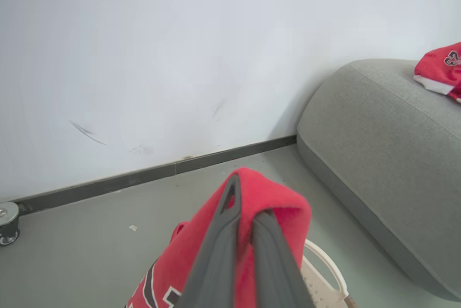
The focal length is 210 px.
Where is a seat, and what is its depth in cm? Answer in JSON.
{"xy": [404, 152], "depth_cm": 40.3}
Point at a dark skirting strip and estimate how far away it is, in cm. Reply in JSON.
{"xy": [187, 166], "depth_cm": 54.7}
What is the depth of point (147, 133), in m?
0.430
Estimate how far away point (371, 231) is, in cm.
52.6
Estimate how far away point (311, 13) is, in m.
0.416
